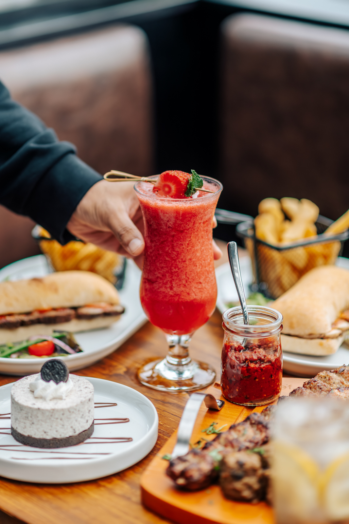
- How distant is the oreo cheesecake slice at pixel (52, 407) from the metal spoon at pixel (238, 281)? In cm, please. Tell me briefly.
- approx 21.4 centimetres
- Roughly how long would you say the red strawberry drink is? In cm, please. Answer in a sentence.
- It's 21.0 centimetres long.
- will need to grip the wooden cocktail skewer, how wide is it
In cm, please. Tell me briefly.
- Around 0.4 centimetres, I'd say.
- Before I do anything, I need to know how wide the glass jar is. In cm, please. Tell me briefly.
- Close to 5.3 centimetres.
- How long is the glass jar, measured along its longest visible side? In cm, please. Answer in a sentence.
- It's about 8.8 centimetres long.
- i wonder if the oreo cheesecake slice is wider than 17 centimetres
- No
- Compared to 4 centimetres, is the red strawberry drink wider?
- Yes
